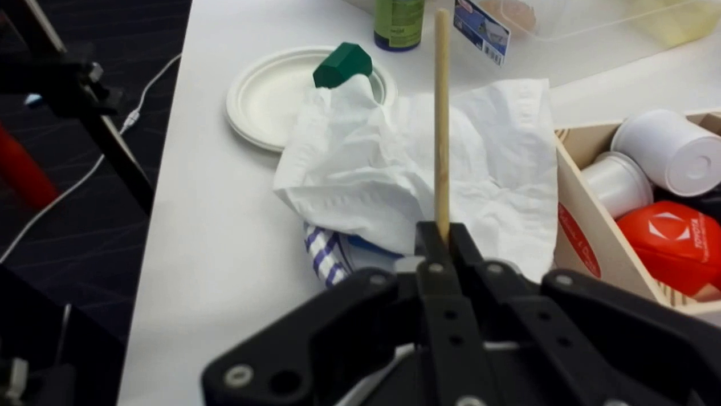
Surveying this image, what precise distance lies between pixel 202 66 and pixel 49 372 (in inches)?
13.27

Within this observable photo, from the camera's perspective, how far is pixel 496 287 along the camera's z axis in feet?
0.384

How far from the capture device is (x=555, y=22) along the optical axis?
0.327 m

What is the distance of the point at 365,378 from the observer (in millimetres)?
115

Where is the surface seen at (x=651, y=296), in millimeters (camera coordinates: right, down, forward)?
(137, 44, 196)

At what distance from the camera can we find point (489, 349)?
0.312 feet

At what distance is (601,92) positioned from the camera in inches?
15.62

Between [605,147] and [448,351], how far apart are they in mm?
261

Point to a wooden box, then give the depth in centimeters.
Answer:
(601,226), 22.7 centimeters

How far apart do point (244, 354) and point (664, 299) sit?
197 millimetres

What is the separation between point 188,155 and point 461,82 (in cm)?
25.9

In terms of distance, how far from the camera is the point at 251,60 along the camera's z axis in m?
0.433

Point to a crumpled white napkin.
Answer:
(497,169)

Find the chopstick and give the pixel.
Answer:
[442, 123]

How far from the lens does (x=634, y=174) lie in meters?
0.261

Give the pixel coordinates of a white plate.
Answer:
(269, 106)

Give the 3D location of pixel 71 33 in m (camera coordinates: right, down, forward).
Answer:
(-1.401, -0.823, 2.048)

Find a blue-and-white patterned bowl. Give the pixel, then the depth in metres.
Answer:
(326,257), 0.233 metres

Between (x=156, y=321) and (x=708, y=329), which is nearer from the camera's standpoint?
(x=708, y=329)

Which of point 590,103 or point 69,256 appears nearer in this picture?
point 590,103

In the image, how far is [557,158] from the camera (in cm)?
25.9

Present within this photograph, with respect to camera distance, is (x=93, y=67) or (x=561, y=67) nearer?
(x=93, y=67)
